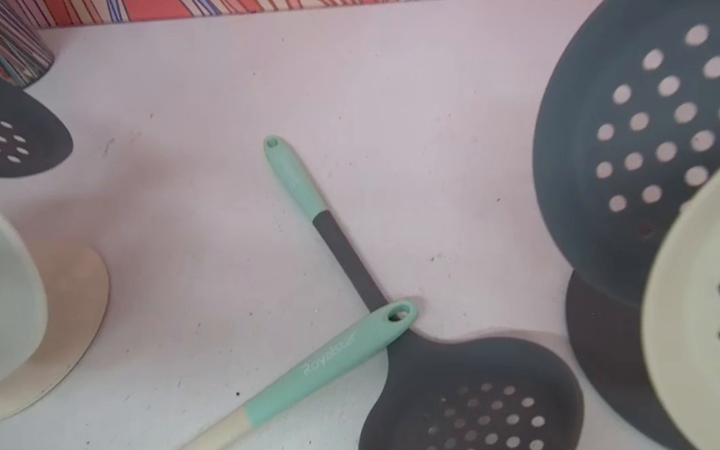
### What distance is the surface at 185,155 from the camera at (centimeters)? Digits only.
42.1

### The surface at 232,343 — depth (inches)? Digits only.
11.7

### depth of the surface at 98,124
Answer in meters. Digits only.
0.474

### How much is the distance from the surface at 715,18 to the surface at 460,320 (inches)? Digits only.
7.1

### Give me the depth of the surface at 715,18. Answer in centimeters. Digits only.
14.7

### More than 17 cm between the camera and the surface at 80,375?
Yes

